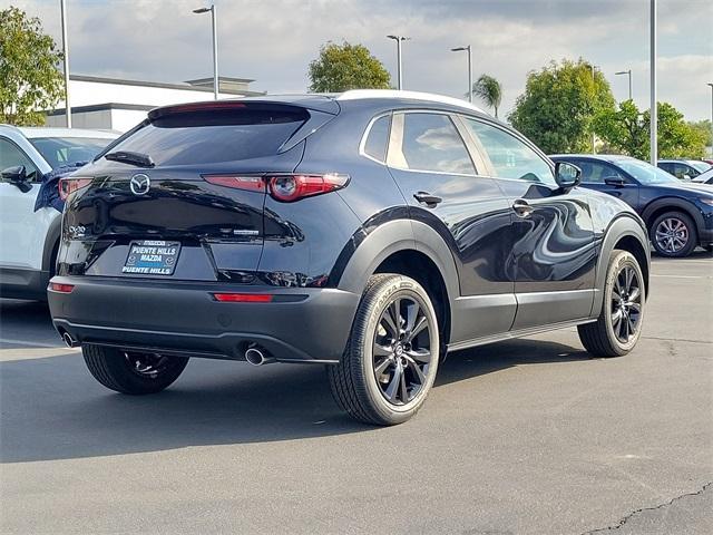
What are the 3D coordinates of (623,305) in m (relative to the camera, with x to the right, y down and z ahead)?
(1.92, 0.28, 7.63)

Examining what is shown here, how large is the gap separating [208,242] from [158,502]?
1381 mm

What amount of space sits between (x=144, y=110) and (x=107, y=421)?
39986mm

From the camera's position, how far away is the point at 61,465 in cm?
495

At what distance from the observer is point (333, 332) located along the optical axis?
512 centimetres

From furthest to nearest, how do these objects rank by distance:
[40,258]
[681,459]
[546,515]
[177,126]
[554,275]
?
[40,258], [554,275], [177,126], [681,459], [546,515]

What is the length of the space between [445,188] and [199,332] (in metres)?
1.67

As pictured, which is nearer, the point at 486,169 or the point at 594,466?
the point at 594,466

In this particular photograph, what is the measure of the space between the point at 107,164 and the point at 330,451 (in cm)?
200

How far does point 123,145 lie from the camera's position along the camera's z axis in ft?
19.5

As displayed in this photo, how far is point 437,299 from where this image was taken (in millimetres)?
5984

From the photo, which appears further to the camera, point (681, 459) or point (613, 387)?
point (613, 387)

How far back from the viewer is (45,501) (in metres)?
4.42

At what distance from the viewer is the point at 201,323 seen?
5.13 m

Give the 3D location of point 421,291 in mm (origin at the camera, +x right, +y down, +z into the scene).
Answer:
(348, 128, 5680)

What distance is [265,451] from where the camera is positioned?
5141mm

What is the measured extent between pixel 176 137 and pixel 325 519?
2.45m

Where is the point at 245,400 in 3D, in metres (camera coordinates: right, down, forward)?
(-0.66, 0.80, 6.36)

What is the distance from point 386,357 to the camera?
216 inches

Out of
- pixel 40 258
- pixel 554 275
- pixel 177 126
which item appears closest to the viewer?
pixel 177 126

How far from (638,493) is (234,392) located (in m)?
2.92

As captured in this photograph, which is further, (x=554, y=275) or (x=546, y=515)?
(x=554, y=275)

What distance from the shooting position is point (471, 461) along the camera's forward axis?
490 centimetres
